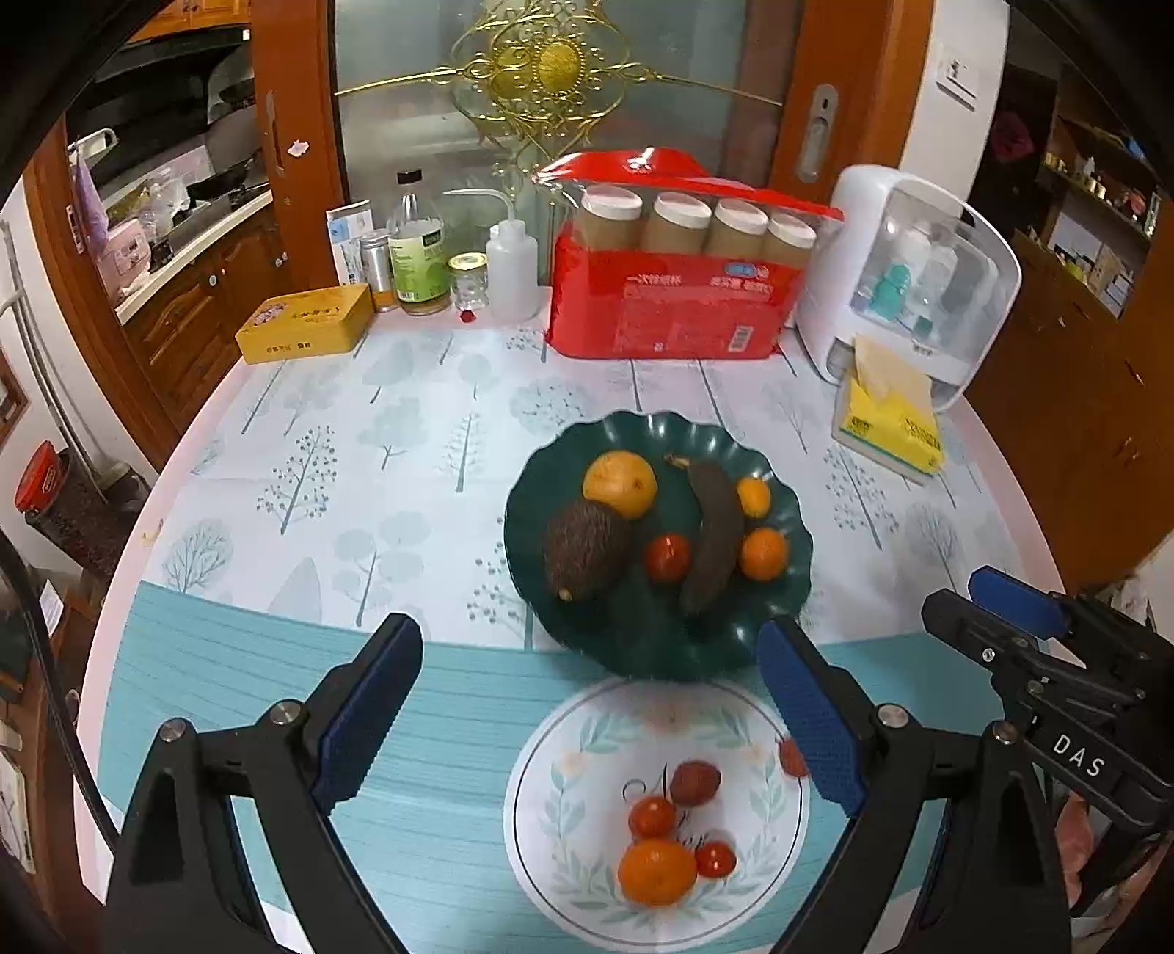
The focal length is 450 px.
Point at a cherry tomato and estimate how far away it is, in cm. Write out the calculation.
Location: (666, 557)
Opposite edges: (667, 534), (667, 583)
Size in pixels = 583 - 534 = 49 px
Real size ~ 3.4 cm
Depth = focal length * real size / size in pixels = 450 * 3.4 / 49 = 31.2 cm
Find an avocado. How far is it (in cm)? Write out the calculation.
Location: (582, 547)
Opposite edges: (569, 601), (600, 504)
Size in pixels = sqrt((600 - 569)**2 + (601 - 504)**2) = 102 px
Real size ~ 6.7 cm
Depth = focal length * real size / size in pixels = 450 * 6.7 / 102 = 29.6 cm
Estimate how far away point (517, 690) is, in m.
0.28
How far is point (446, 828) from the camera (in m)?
0.22
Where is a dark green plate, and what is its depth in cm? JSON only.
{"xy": [722, 634], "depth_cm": 30.3}
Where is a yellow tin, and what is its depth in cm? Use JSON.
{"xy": [304, 323], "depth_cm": 45.0}
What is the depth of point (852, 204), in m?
0.36
